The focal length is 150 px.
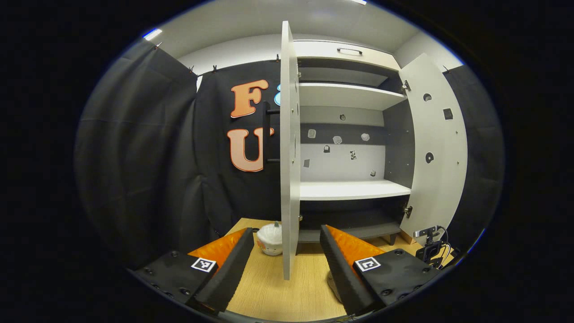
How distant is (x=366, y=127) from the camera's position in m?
0.723

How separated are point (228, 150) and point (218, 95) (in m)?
0.559

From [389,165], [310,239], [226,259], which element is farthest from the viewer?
[389,165]

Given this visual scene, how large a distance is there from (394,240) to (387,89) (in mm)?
884

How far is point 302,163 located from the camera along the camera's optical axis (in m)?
0.785

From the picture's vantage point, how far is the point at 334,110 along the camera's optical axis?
734 millimetres

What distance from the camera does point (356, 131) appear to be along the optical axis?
28.87 inches

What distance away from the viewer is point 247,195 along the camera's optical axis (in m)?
0.993

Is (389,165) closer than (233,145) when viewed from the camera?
Yes

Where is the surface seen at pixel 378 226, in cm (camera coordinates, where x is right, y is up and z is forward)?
(39.6, -30.6, 47.2)

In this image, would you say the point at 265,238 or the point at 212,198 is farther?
the point at 212,198

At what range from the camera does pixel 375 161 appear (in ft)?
2.421

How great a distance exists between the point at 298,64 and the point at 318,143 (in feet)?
1.596

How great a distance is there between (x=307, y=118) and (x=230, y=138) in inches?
22.87

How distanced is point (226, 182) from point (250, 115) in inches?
23.11

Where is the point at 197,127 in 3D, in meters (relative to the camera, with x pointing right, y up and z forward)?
(-0.743, 0.348, 0.994)

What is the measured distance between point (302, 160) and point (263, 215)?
56.3cm

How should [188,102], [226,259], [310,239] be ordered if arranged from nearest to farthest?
[226,259] → [310,239] → [188,102]

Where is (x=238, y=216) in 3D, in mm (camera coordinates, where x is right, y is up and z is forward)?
(-380, -469, 1017)

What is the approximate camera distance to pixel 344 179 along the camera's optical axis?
769 mm

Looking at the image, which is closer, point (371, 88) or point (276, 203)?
point (371, 88)

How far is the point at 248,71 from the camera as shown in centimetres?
95.1

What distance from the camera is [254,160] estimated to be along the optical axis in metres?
0.968
